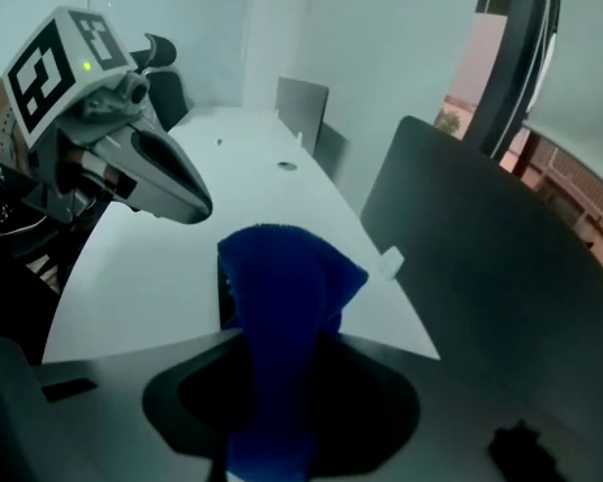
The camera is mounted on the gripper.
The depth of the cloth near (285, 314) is 8.8 centimeters.
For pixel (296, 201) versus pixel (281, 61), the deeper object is pixel (281, 61).
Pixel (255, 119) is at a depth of 100.8 centimeters.
